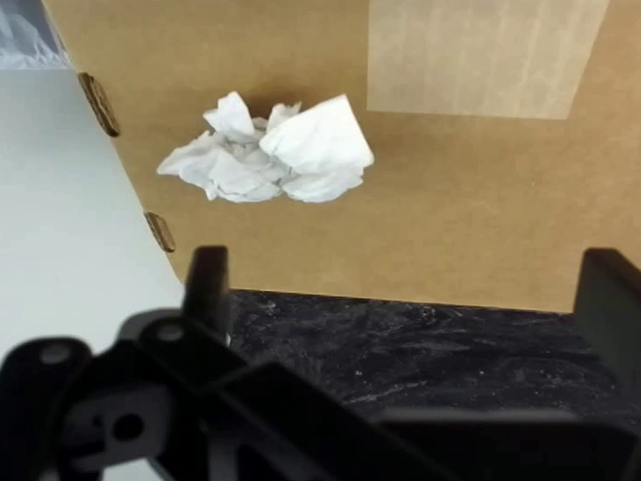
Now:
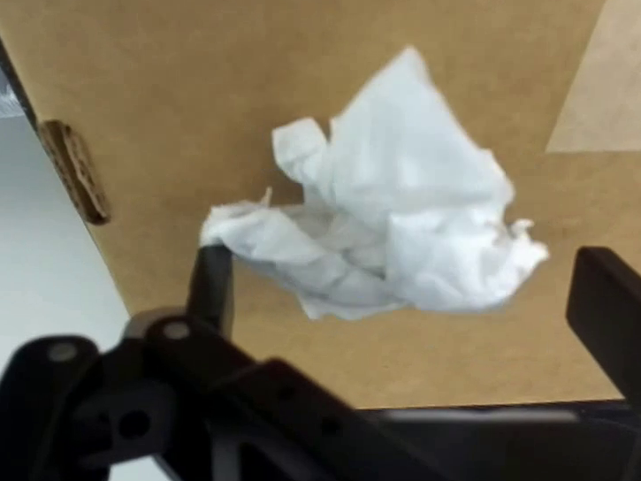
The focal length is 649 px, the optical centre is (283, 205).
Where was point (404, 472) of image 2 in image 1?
on the gripper
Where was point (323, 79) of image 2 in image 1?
[224, 58]
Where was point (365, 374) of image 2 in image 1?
[302, 264]
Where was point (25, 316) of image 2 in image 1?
[108, 230]
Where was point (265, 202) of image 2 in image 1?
[207, 130]
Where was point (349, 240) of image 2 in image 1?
[241, 154]
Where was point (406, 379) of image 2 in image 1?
[331, 271]
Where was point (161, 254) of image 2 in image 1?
[152, 160]
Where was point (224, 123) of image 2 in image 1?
[175, 80]
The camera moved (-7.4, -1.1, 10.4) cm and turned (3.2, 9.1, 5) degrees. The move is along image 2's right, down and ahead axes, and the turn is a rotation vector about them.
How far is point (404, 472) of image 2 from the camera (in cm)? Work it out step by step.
Match in image 1: it moves with the camera, so can't triangulate
Estimated depth ~ 7.5 cm
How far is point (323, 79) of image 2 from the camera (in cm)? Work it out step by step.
Match in image 1: (224, 58)
Lens distortion: small
Without the rotation = (224, 58) rotated by (-3.2, -9.1, -5) degrees = (108, 102)
Shift in x = 108 - 323 = -215 px
Pixels from centre = 108 - 283 = -175 px
Depth = (focal length * move right - pixels from centre * move ahead) / shift = (649 * (-7.4) - (-175) * 10.4) / (-215) = (-4802.6 - (-1820)) / (-215) = -2982.6 / (-215) = 13.9 cm
